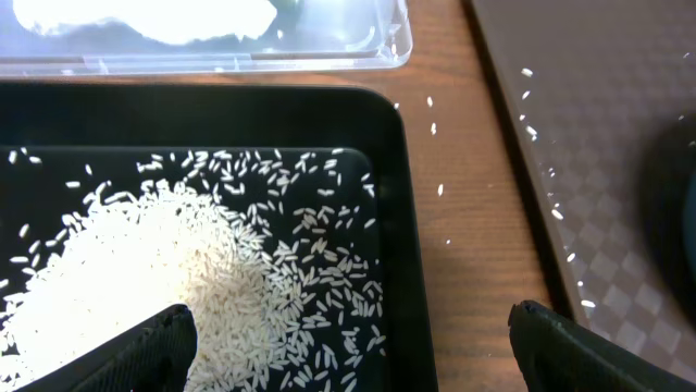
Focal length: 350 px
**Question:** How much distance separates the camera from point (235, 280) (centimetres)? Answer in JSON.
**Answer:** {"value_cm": 16.9}

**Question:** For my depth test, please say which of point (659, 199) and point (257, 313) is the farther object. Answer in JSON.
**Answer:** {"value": "point (659, 199)"}

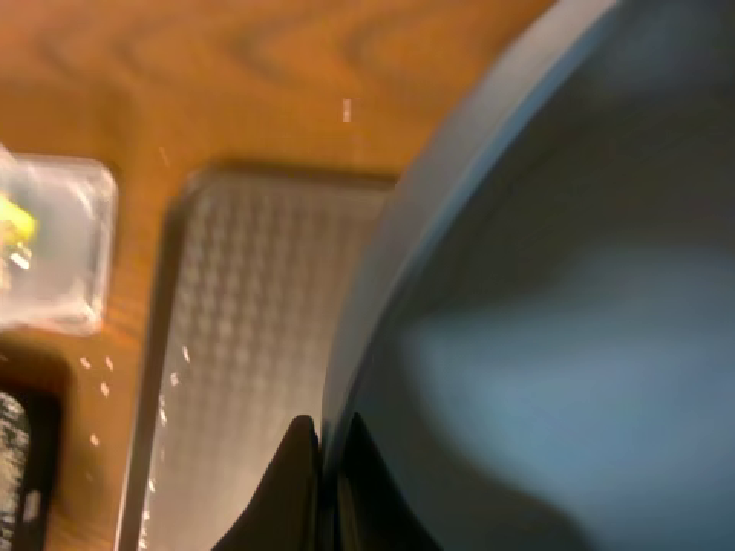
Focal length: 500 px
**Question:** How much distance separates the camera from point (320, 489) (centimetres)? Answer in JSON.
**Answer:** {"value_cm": 7.1}

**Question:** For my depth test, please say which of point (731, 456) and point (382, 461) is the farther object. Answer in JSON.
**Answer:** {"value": "point (731, 456)"}

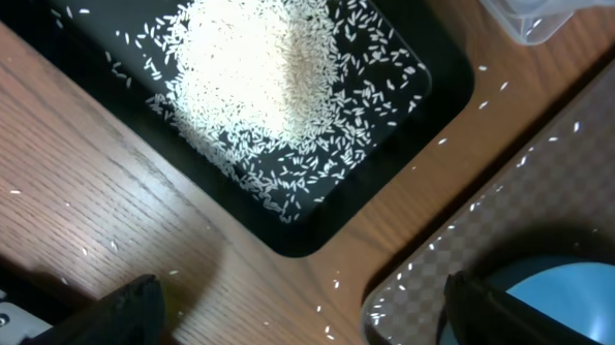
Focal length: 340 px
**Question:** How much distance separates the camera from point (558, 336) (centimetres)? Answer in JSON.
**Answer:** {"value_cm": 6.2}

